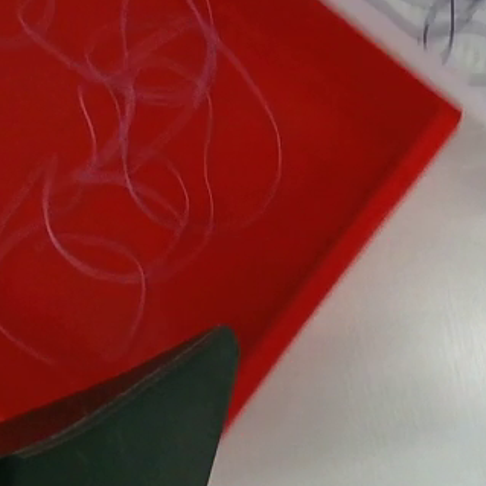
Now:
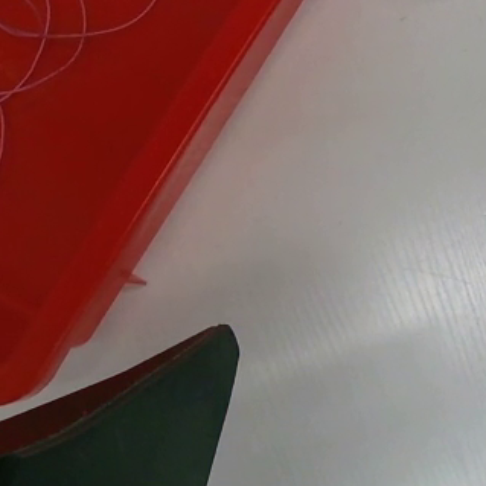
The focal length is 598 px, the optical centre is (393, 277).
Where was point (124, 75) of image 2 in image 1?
[235, 264]
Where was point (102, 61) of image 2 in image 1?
[221, 252]
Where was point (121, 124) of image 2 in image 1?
[228, 301]
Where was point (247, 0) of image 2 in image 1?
[335, 257]
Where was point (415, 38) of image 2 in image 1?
[457, 251]
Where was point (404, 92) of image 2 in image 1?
[444, 293]
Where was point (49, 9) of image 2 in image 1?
[188, 210]
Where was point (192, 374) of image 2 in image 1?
on the gripper
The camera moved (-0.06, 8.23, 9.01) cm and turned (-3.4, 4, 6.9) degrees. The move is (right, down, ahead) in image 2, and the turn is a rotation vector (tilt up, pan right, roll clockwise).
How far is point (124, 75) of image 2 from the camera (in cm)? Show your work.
Same point in image 1: (235, 264)
Lens distortion: small
Without the rotation = (235, 264) rotated by (3.4, -4, -6.9) degrees = (187, 250)
Parallax in y = 250 - 75 = 175 px
Pixels from centre = 250 - 277 = -27 px
Depth = (focal length * move down - pixels from centre * move ahead) / parallax = (598 * 8.23 - (-27) * 9.01) / 175 = (4921.54 - (-243.27)) / 175 = 5164.81 / 175 = 29.5 cm
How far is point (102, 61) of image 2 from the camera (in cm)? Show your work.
Same point in image 1: (221, 252)
Lens distortion: small
Without the rotation = (221, 252) rotated by (3.4, -4, -6.9) degrees = (170, 239)
Parallax in y = 239 - 61 = 178 px
Pixels from centre = 239 - 277 = -38 px
Depth = (focal length * move down - pixels from centre * move ahead) / parallax = (598 * 8.23 - (-38) * 9.01) / 178 = (4921.54 - (-342.38)) / 178 = 5263.92 / 178 = 29.6 cm
